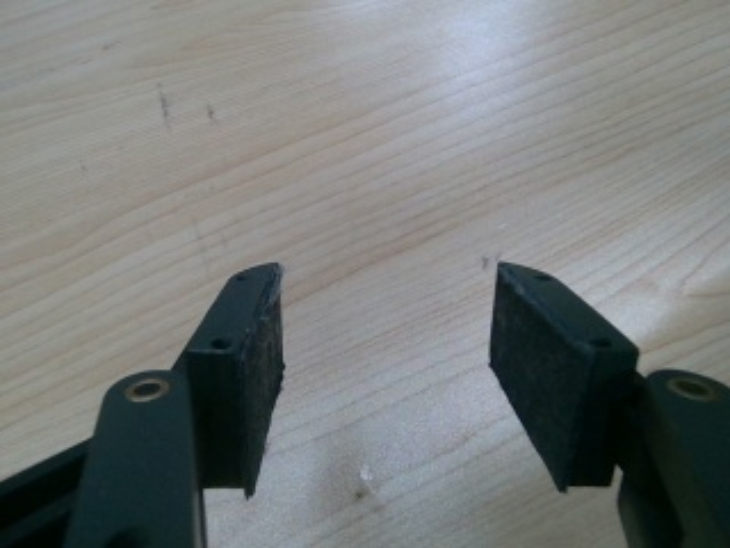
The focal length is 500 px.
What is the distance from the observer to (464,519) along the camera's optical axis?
0.133 metres

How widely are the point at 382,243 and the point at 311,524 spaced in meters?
0.096

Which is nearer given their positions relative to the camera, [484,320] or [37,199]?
[484,320]

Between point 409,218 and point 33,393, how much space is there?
5.75 inches

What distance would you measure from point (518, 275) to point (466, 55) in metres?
0.176

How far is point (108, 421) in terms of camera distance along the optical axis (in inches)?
2.40

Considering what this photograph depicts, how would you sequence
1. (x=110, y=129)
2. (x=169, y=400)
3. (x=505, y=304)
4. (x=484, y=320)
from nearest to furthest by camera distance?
(x=169, y=400) → (x=505, y=304) → (x=484, y=320) → (x=110, y=129)

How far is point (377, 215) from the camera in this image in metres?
0.191

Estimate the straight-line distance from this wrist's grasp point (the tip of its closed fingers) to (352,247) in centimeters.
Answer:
7.2

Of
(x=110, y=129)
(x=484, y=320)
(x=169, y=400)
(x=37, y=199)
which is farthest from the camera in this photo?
(x=110, y=129)

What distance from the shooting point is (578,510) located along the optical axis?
0.132 metres

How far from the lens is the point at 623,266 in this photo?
17.0 centimetres

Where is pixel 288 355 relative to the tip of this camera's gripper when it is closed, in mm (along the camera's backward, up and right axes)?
(-49, -19, -29)

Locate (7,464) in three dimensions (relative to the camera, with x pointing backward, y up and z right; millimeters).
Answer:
(-148, -60, -112)

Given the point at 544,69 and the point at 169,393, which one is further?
the point at 544,69

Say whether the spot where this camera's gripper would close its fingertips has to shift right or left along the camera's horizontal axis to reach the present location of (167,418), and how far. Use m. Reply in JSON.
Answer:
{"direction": "left", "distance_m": 0.028}

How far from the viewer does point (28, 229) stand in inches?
7.98

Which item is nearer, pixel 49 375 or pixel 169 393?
pixel 169 393

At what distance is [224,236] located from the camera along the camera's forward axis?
19.2 cm

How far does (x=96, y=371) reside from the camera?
16.4 cm

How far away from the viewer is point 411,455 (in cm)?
14.2

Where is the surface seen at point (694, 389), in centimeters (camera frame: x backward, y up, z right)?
(-7.0, -1.6, 4.5)

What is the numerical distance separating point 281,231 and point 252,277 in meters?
0.092

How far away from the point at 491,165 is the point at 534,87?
5.1 centimetres

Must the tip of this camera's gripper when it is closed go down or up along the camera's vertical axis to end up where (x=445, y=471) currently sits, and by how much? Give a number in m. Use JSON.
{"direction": "down", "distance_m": 0.048}

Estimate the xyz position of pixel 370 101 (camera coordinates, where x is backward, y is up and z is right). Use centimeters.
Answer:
(-22.7, 7.9, 0.2)
